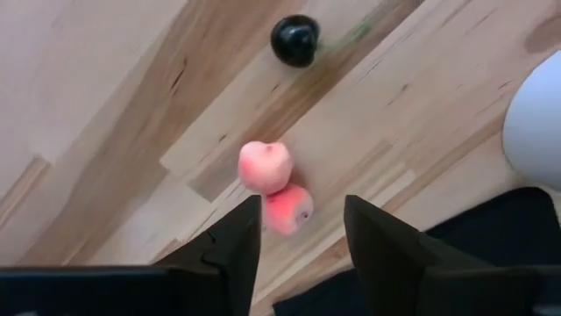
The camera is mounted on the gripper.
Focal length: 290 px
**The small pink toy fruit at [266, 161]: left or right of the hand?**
left

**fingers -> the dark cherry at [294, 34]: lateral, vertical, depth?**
left by 0.4 cm / up by 6.6 cm / forward by 5.4 cm

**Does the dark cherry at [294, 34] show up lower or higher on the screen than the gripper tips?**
higher

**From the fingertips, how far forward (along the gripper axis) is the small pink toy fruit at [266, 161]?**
5.1 cm

